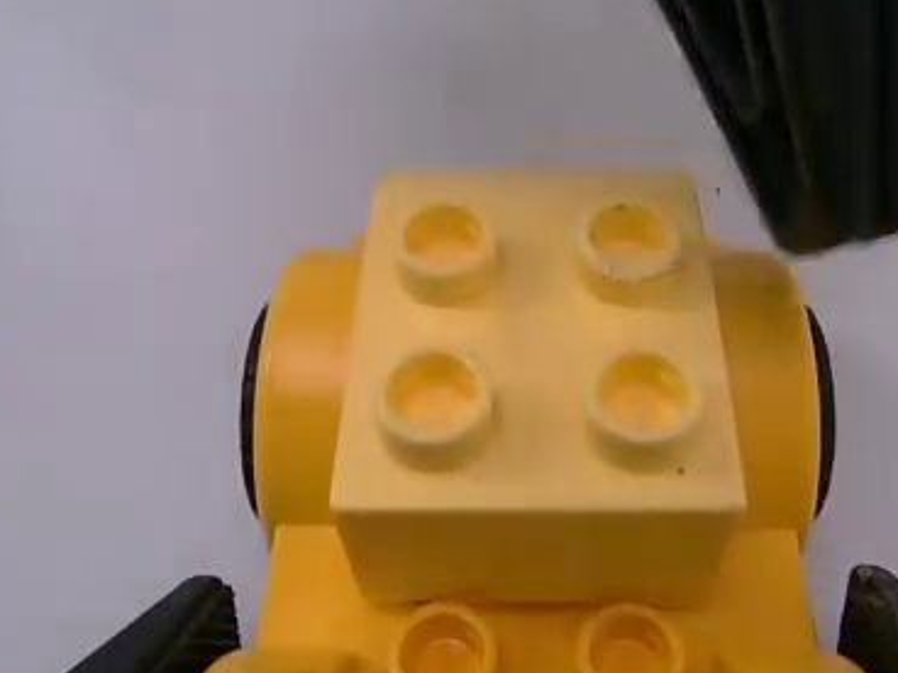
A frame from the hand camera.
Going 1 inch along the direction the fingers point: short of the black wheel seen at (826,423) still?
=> No
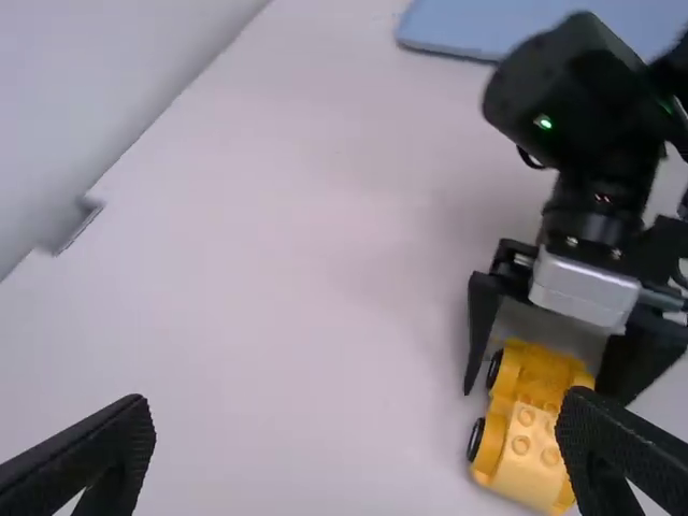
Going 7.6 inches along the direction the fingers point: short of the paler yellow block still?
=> No
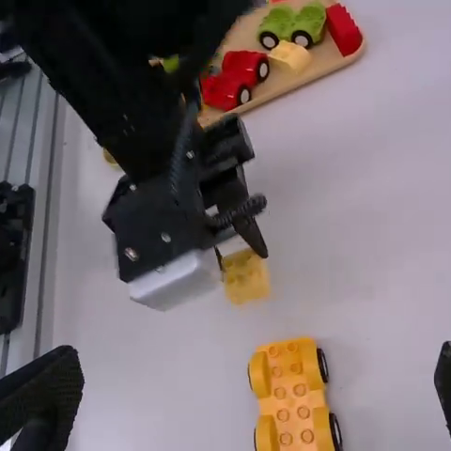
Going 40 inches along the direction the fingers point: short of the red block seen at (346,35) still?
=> No
